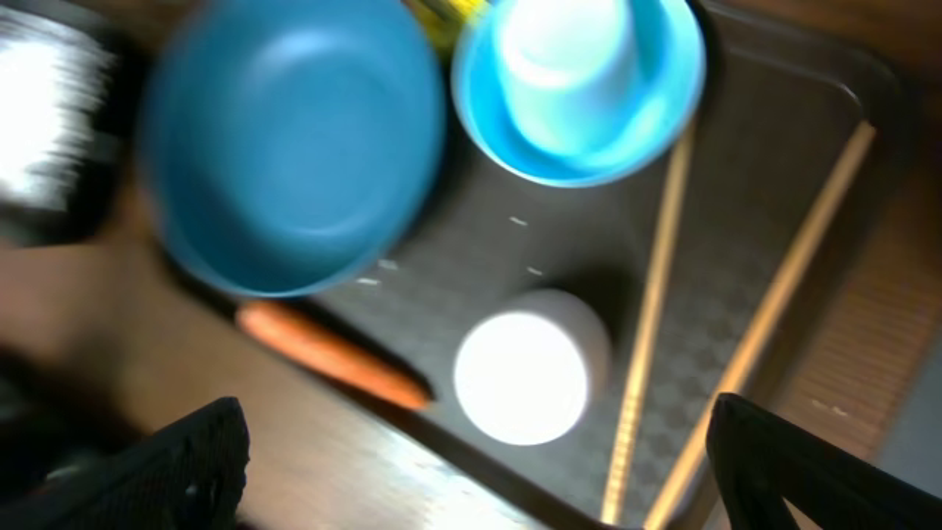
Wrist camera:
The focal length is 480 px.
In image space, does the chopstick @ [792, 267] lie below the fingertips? nope
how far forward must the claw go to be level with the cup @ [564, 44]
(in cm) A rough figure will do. 15 centimeters
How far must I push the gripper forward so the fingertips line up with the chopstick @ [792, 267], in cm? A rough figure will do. 15 centimeters
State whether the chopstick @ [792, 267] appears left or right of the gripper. right
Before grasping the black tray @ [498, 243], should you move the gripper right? yep
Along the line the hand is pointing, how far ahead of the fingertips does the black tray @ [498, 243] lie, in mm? 199 millimeters
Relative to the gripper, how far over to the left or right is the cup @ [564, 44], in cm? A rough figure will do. right: 4 centimeters
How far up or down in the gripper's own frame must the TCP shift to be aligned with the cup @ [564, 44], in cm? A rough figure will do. up: 7 centimeters
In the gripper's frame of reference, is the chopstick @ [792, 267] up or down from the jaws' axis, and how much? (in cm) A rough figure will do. down: 3 centimeters
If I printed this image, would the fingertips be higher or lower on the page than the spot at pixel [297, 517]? higher
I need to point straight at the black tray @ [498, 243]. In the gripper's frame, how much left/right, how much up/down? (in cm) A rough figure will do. right: 2 centimeters, down: 4 centimeters
